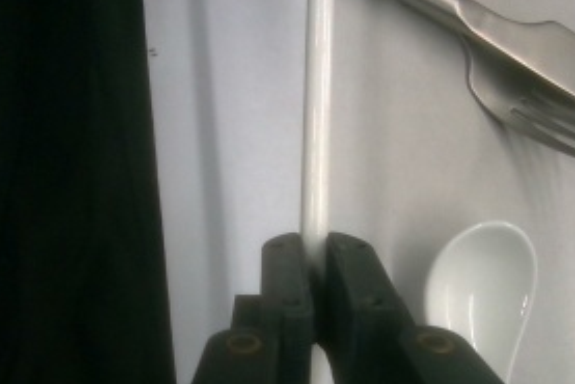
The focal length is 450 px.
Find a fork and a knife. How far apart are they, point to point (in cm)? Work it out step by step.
Fork: at (526, 104), depth ≈ 17.0 cm
Knife: at (546, 48), depth ≈ 16.1 cm
Offset across the image ≈ 1.8 cm
Depth offset = 17.0 − 16.1 = 0.9 cm
Distance = √(offset across the image² + depth offset²) = √(1.8² + 0.9²) = 2.0 cm
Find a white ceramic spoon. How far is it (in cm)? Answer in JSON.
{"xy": [482, 275], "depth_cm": 15.9}
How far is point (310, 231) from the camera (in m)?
0.090
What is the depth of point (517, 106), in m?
0.171
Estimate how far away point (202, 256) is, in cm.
15.9
